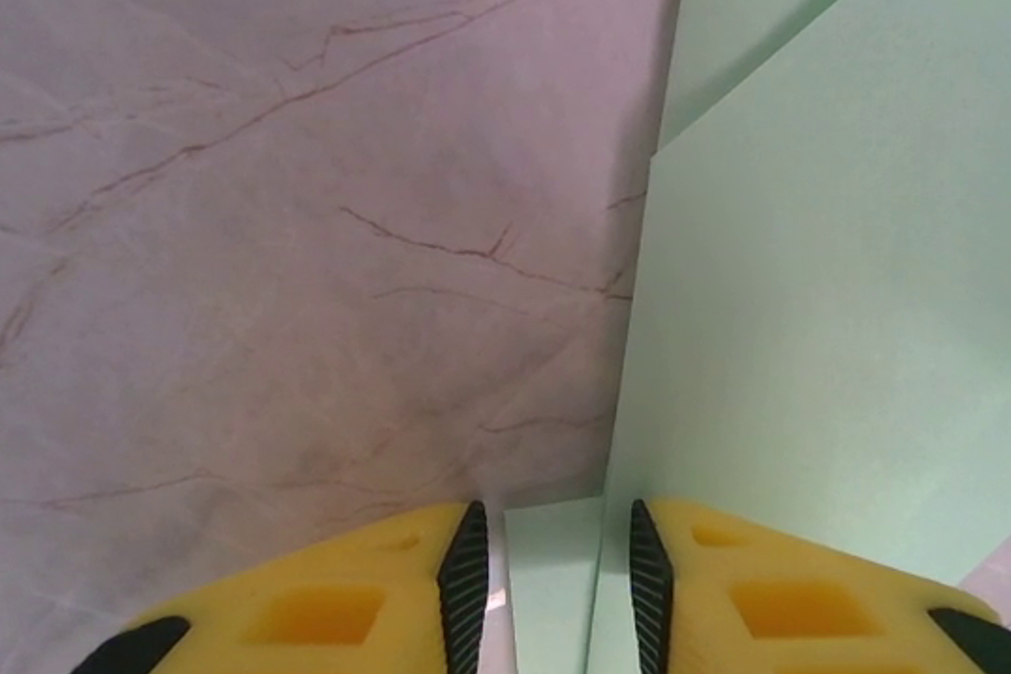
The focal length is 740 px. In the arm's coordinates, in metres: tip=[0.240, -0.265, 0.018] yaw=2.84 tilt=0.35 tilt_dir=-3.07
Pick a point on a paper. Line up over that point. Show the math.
Paper: pixel (861, 237)
Where the gripper would land: (549, 524)
Error right in the picture ≈ 0.038 m
Error up in the picture ≈ 0.036 m
Picture right, in the arm's axes = (cos(yaw), sin(yaw)) = (cos(2.84), sin(2.84)) = (-0.955, 0.297)
Picture up, in the arm's axes = (-sin(yaw), cos(yaw)) = (-0.297, -0.955)
Move = error right * picture right + error up * picture up = 0.038 * (-0.955, 0.297) + 0.036 * (-0.297, -0.955) = (-0.047, -0.023) m
Target = tip + move = (0.240, -0.265) + (-0.047, -0.023) = (0.193, -0.288) m
Distance to move = sqrt((-0.047)^2 + (-0.023)^2) = 0.052 m
Lined up to begin with (within 0.02 m)? 0.052 >= 0.02, so no
